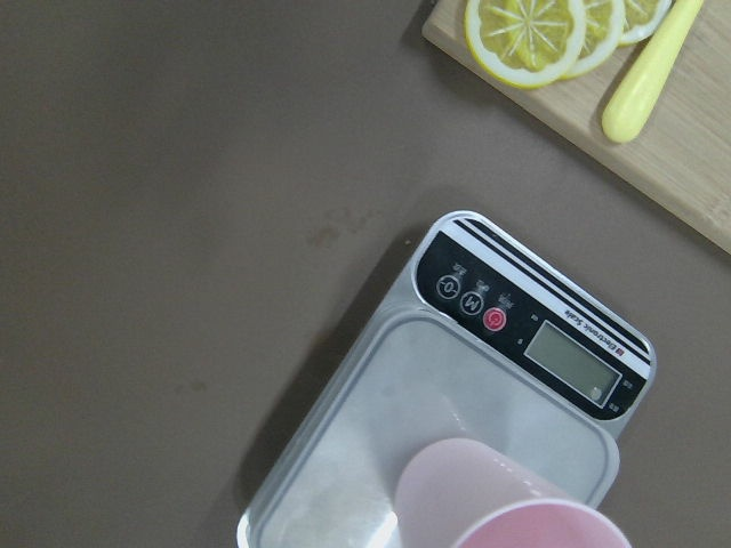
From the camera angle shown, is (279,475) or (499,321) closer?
(279,475)

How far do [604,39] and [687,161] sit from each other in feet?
0.267

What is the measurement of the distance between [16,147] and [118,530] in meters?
0.191

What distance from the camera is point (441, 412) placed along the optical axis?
0.250 metres

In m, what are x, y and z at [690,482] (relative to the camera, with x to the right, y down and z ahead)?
(0.197, 0.125, 0.321)

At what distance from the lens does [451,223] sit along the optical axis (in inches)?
10.26

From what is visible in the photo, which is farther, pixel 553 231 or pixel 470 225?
pixel 553 231

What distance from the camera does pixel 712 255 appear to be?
12.21 inches

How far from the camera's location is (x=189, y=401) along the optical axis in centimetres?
26.6

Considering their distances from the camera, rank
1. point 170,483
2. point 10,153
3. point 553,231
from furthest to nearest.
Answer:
point 553,231 → point 170,483 → point 10,153

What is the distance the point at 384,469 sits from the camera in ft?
0.810

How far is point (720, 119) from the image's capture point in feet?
0.943

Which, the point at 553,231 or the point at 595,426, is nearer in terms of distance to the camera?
the point at 595,426

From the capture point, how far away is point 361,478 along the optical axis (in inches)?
9.66

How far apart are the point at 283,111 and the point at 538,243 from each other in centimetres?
15.2

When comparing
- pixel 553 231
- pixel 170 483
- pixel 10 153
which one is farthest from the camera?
pixel 553 231

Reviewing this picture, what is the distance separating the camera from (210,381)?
0.267 m

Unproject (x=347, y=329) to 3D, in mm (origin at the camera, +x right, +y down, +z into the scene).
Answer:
(-10, 27, 277)

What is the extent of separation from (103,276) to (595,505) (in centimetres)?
27.0

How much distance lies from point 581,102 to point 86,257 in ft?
0.844

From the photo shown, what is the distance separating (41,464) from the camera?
0.256 m

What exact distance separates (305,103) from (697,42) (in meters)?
0.211

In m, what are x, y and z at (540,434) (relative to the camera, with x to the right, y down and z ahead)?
(0.085, 0.077, 0.260)
